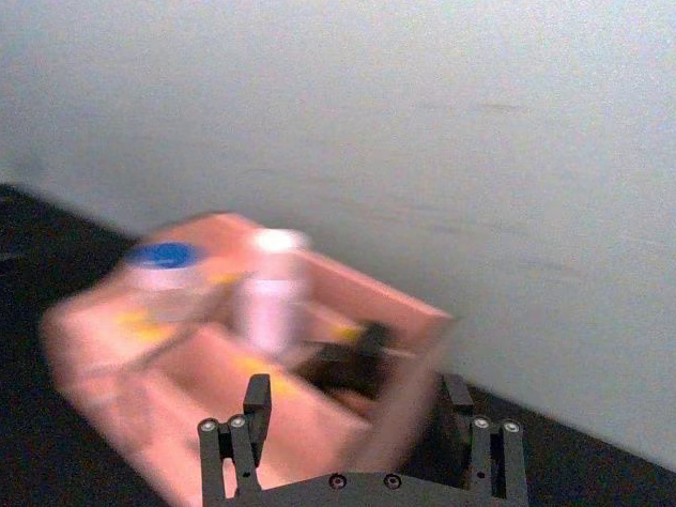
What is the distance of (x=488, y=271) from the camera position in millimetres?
419

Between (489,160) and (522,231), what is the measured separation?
0.072 metres

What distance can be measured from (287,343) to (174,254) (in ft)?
0.421

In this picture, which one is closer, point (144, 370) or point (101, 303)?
point (144, 370)

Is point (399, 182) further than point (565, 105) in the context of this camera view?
Yes

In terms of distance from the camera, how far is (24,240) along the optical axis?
0.627m

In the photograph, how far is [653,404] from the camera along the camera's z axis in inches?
15.19

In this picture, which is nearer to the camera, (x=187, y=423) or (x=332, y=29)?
(x=187, y=423)

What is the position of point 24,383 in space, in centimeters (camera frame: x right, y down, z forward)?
(-29.7, 12.3, 39.4)

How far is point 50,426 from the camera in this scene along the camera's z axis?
1.175ft

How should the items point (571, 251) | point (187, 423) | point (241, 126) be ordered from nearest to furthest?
point (187, 423) < point (571, 251) < point (241, 126)

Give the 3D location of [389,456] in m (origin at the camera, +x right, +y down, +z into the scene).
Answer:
(0.039, 0.154, 0.317)

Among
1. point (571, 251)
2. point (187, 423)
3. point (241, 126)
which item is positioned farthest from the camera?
point (241, 126)

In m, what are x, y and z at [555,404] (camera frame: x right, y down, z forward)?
(0.226, 0.157, 0.435)

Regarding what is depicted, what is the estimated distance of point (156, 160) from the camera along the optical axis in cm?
61.1

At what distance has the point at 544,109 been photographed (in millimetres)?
343

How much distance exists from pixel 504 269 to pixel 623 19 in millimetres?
217

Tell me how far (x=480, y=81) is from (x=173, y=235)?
0.320 meters

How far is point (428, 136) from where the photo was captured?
0.400 m

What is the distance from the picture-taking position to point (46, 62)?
2.170ft

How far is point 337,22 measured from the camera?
40.5 centimetres

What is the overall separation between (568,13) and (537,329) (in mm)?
277

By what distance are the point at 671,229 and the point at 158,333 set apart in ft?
1.395
